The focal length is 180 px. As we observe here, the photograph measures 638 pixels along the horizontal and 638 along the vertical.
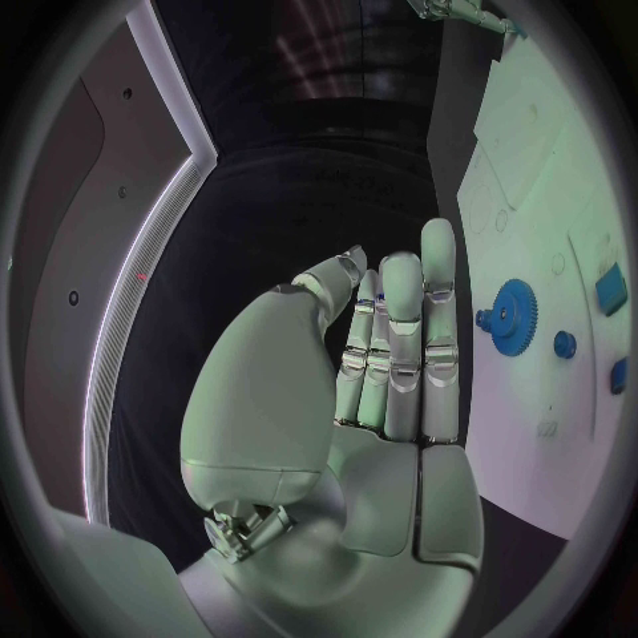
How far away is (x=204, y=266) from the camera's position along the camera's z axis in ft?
2.908

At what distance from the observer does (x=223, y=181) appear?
1.131 meters

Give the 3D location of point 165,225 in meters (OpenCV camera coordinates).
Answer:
(-1.213, -0.589, 1.023)

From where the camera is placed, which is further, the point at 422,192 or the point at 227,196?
the point at 227,196

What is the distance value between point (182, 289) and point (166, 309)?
155 millimetres

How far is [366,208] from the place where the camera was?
789 mm

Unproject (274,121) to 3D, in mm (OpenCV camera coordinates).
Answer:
(-334, -1137, 973)

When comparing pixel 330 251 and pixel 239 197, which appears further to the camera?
pixel 239 197

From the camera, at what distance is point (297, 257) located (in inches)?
30.50

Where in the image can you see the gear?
(512, 314)

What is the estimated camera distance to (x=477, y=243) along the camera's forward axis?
198 mm

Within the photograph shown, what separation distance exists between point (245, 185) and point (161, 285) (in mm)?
794

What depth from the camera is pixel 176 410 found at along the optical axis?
668 millimetres

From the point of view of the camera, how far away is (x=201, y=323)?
77.6 centimetres

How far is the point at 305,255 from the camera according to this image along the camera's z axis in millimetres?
770

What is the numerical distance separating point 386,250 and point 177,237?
142.3 cm

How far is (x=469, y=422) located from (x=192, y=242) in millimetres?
1425
